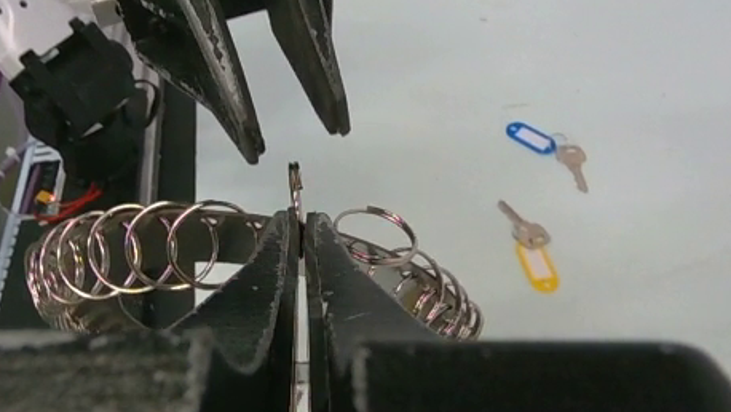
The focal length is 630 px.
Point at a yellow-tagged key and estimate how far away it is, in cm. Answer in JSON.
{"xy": [537, 265], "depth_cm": 48.8}
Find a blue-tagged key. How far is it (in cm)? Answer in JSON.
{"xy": [541, 142], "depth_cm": 57.0}
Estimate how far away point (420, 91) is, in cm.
62.8
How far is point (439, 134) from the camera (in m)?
0.588
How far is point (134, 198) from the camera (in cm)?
55.7
